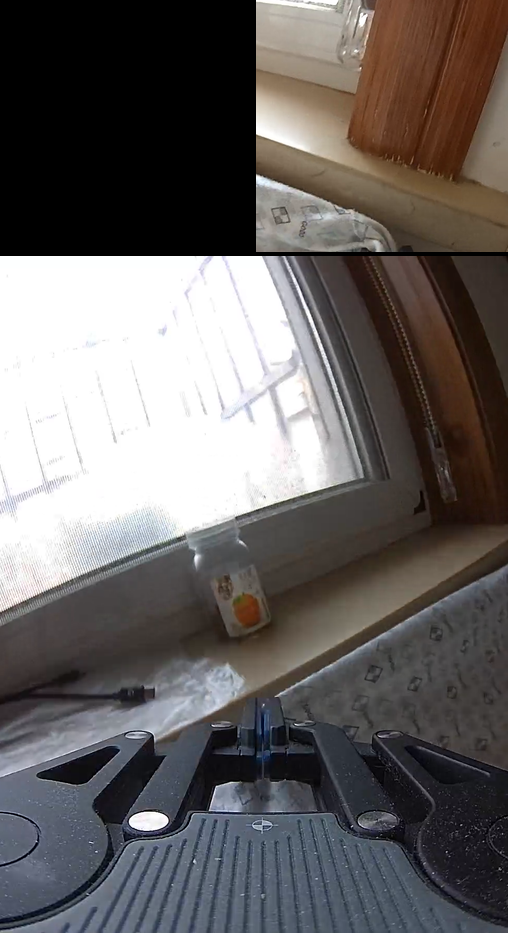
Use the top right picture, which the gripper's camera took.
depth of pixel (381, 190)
18.1 centimeters

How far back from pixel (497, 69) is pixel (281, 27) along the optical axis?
14.7 centimeters

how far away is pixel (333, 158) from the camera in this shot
18.7 centimeters

